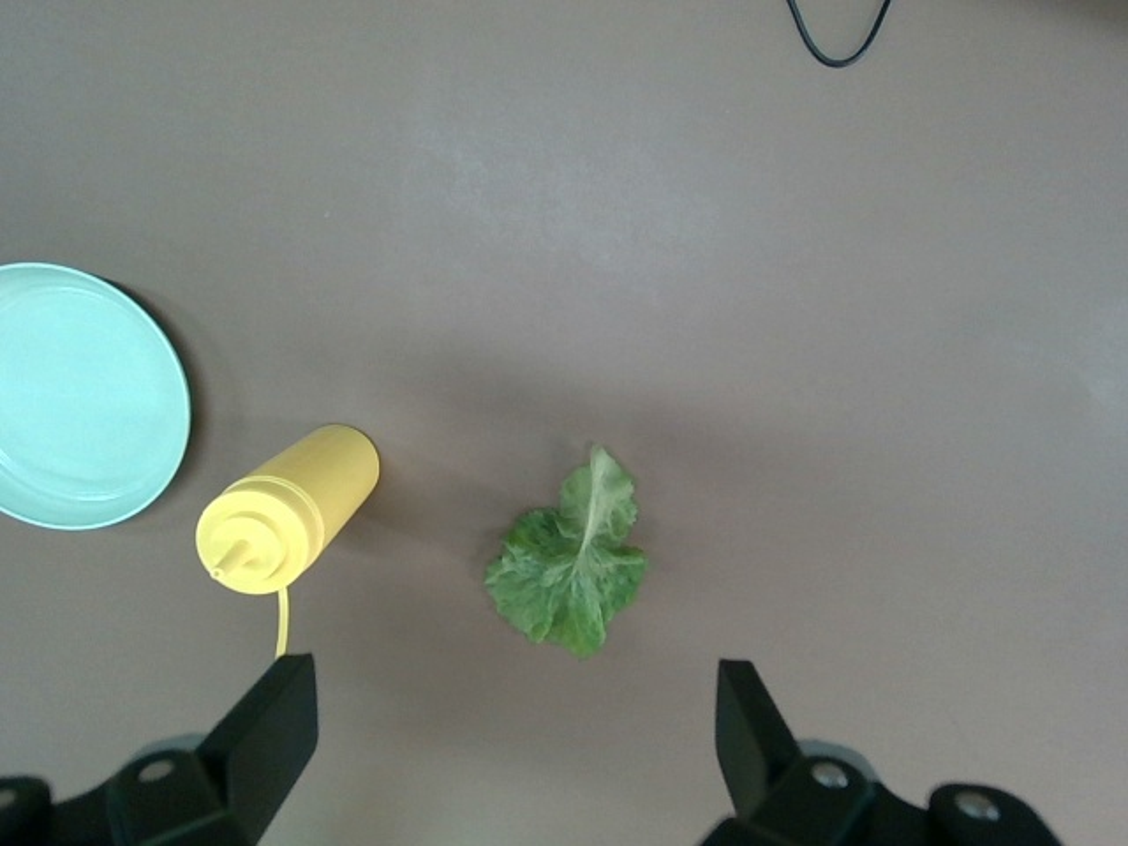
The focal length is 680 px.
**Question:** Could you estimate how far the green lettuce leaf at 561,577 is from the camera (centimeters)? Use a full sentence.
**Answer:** The green lettuce leaf at 561,577 lies at roughly 52.9 centimeters from the camera.

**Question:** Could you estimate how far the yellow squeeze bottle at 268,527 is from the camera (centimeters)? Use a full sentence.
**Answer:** The yellow squeeze bottle at 268,527 lies at roughly 36.3 centimeters from the camera.

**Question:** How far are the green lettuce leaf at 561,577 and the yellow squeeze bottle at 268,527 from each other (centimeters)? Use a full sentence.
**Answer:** The 3D distance between the green lettuce leaf at 561,577 and the yellow squeeze bottle at 268,527 comes to 23.5 centimeters.

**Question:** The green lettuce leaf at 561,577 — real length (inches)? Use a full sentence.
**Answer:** The actual length of the green lettuce leaf at 561,577 is close to 6.1 inches.

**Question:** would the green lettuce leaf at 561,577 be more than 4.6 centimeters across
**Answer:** yes

